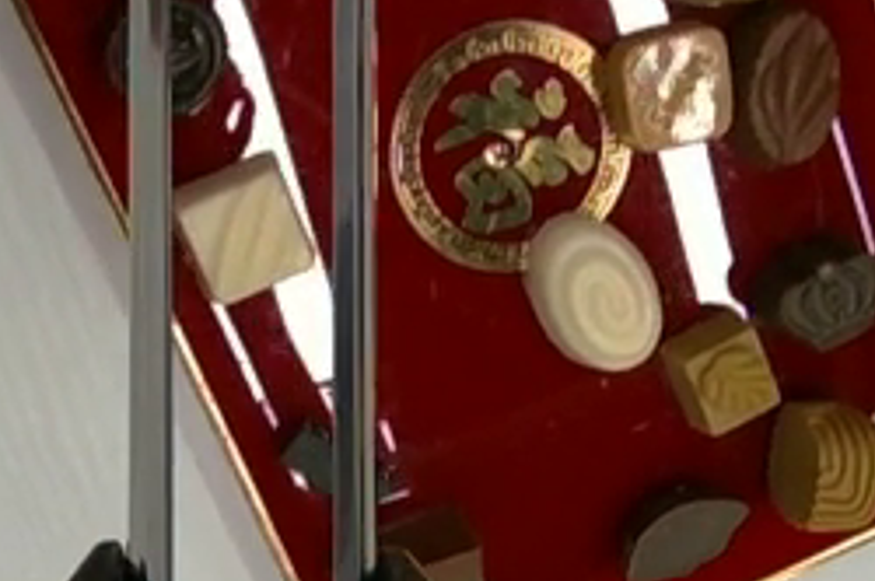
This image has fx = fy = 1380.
Question: Which way should the gripper drift, right or left, to steer clear of the chocolate @ [782, 50]?
Answer: left

Question: Imagine showing someone this image flipped left-to-right; which object would they see farther right, the round white swirl @ [596, 295] or the chocolate @ [782, 50]?
Answer: the round white swirl

